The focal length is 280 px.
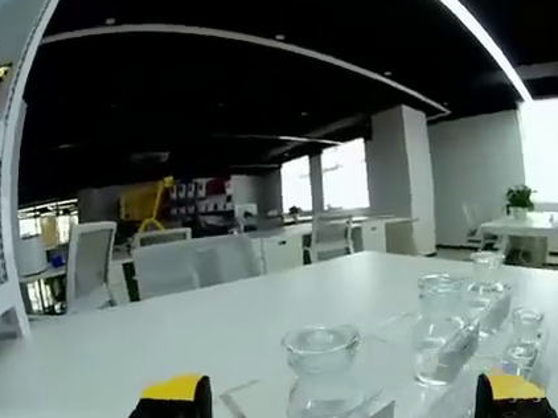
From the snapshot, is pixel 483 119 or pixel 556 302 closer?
pixel 556 302

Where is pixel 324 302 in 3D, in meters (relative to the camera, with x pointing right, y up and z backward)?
(0.101, -0.215, -0.614)

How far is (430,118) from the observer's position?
4683 mm

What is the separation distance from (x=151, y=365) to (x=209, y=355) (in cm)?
10.6

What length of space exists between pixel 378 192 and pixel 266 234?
2561 millimetres

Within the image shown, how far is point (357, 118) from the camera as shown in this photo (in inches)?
196.91

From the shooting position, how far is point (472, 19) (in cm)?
157.3

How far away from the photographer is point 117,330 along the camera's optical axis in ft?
1.752

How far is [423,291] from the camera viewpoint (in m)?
0.184

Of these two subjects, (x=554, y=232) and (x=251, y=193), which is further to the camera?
(x=251, y=193)

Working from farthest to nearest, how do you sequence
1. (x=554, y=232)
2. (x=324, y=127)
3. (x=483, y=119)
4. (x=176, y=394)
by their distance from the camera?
(x=324, y=127) > (x=483, y=119) > (x=554, y=232) > (x=176, y=394)

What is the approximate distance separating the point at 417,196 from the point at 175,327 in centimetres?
423.0

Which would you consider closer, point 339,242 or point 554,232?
point 554,232

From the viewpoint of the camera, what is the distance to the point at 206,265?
94.7 centimetres

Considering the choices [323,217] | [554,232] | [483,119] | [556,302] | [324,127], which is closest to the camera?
[556,302]

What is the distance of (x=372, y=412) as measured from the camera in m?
0.111

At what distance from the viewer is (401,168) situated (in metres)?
4.091

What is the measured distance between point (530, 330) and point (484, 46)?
306.9 centimetres

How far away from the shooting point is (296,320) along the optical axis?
1.724 feet

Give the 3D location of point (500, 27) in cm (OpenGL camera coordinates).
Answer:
(219.5, 215.9, -185.3)

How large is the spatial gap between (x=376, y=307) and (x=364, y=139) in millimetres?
5248

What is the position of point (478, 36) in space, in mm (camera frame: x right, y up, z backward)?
(1721, 1758, -1788)

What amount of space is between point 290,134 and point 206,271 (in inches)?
202.09
